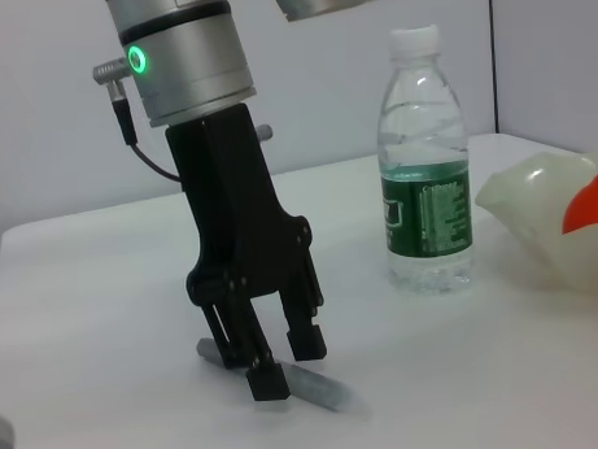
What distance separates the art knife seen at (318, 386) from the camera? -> Depth: 16.5 inches.
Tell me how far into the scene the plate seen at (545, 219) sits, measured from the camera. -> Maybe 23.3 inches.
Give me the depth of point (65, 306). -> Approximately 23.6 inches.
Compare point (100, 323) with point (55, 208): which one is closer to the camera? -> Point (100, 323) is in front.
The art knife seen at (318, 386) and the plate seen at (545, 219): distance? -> 10.3 inches or so.
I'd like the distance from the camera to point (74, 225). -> I'd estimate 32.2 inches.
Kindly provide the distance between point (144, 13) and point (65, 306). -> Estimated: 12.2 inches.
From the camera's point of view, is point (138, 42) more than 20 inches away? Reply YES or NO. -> NO.
